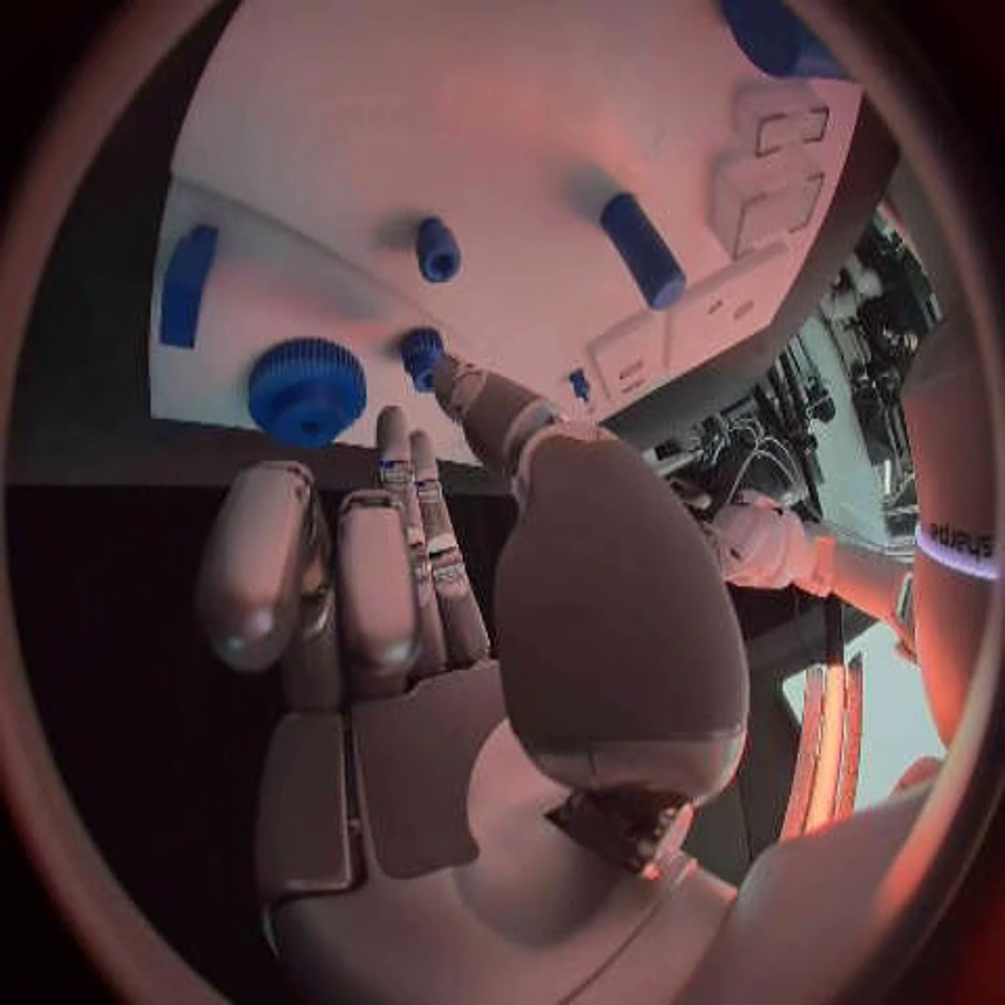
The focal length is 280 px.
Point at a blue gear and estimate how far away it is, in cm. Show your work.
Position in the image: (308, 388)
Endpoints: (306, 340), (306, 447)
Span in the image = 447 − 340 = 107 px
Actual span ≈ 4.6 cm
Distance = focal length × actual span / span in the image = 280 × 4.6 / 107 = 12.0 cm
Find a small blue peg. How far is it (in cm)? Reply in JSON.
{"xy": [421, 350], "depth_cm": 12.5}
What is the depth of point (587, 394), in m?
0.22
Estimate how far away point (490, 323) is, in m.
0.14
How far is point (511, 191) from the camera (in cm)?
7.2
